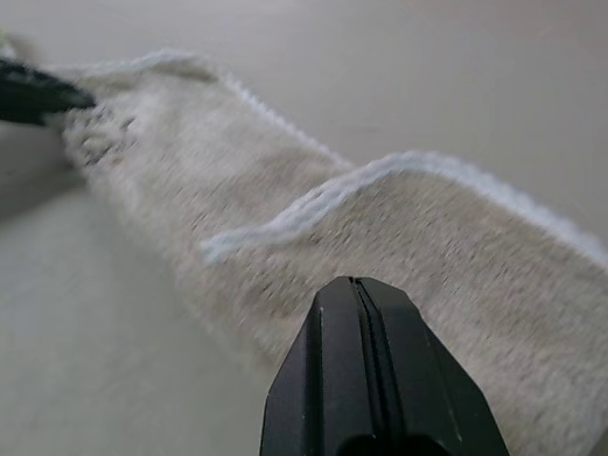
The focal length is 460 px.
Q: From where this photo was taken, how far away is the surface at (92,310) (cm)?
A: 19.6 cm
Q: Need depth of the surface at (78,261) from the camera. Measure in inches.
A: 8.6 in
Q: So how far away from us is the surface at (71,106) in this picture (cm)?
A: 26.8 cm
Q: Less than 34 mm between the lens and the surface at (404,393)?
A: No
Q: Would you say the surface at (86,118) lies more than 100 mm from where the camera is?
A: Yes
